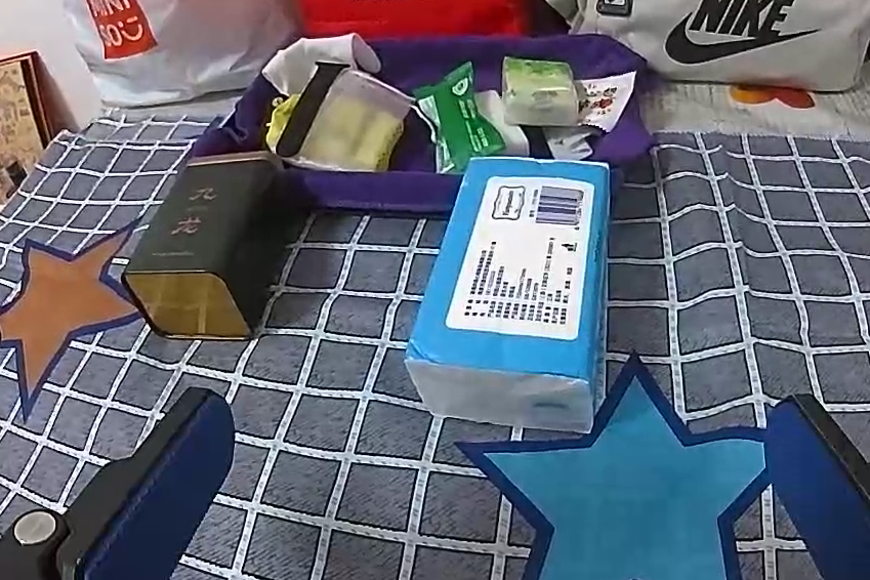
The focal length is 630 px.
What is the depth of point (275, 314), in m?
0.388
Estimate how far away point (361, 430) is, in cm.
32.0
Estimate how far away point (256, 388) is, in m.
0.346
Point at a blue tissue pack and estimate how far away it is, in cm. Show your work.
Location: (513, 311)
Edge pixels: (425, 287), (604, 298)
Span in the image = √((604 − 425)² + (298 − 287)²) = 179 px
Real span ≈ 9.2 cm
Depth = focal length × real span / span in the image = 630 × 9.2 / 179 = 32.4 cm
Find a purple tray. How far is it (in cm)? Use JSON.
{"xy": [411, 185], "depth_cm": 43.1}
